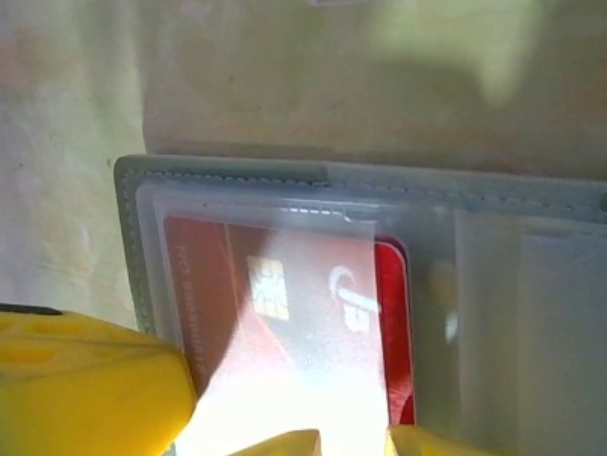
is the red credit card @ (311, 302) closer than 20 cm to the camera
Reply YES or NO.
YES
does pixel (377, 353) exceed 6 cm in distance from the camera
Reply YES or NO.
YES
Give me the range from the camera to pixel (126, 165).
13.8 cm, roughly.
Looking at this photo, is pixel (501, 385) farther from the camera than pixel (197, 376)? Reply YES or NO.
NO
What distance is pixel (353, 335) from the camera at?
About 9.2 cm.
